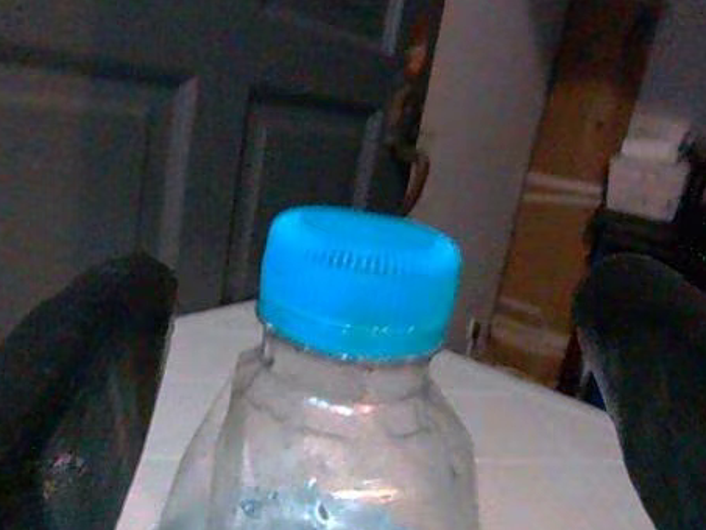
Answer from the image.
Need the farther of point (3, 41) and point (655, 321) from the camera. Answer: point (3, 41)
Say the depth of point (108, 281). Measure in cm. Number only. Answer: 8.2
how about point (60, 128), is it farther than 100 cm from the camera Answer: no
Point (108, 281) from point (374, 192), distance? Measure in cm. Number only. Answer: 78.0
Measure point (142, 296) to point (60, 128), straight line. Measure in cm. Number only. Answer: 45.9
